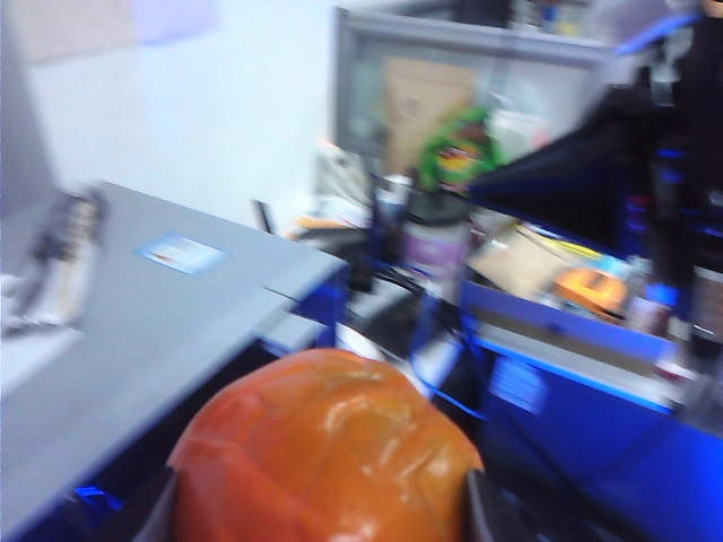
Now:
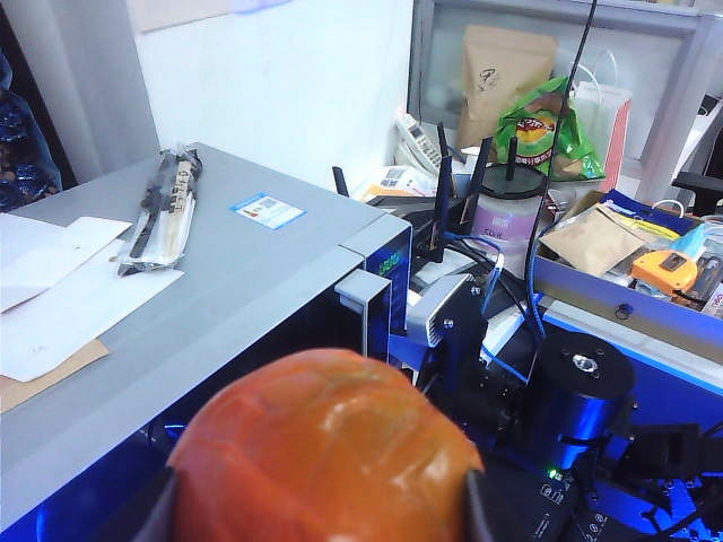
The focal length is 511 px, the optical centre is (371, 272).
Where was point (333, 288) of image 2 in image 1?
[258, 336]
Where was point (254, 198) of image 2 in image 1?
[167, 240]
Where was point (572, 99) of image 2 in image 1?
[489, 127]
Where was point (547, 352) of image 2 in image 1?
moved
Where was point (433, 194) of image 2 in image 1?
[363, 225]
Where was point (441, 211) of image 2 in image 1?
[370, 241]
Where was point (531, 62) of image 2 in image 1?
[449, 92]
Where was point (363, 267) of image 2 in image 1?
[289, 310]
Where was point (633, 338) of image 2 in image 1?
[561, 356]
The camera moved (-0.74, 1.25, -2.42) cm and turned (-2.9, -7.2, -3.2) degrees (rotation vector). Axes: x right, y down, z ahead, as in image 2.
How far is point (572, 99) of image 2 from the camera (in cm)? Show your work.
In image 1: (489, 127)
Lens distortion: small
Corrected for the turn = (489, 127) rotated by (2.9, 7.2, 3.2) degrees = (571, 101)
Parallax in y = 101 - 99 = 2 px, too small to triangulate
Estimated depth ≈ 96.0 cm
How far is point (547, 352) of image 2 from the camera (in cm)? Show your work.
In image 1: it moved, so can't triangulate
Estimated depth ≈ 34.7 cm
